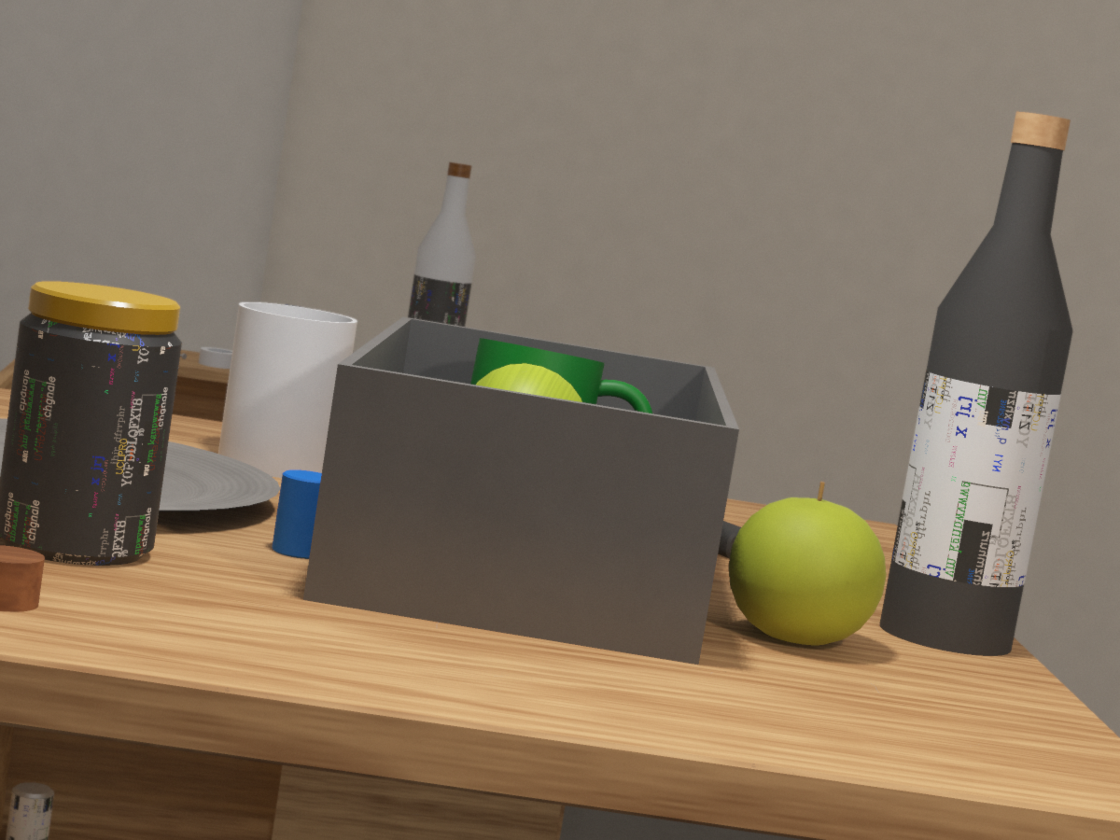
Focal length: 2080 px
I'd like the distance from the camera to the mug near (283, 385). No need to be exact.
About 1.4 m
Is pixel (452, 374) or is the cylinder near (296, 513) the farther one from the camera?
Pixel (452, 374)
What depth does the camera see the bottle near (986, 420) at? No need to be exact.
About 1.1 m
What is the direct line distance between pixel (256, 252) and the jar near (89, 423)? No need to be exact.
About 4.1 m
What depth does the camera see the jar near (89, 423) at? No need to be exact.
About 1.0 m
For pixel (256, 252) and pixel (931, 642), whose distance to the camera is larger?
Pixel (256, 252)
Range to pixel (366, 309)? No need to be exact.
About 4.9 m
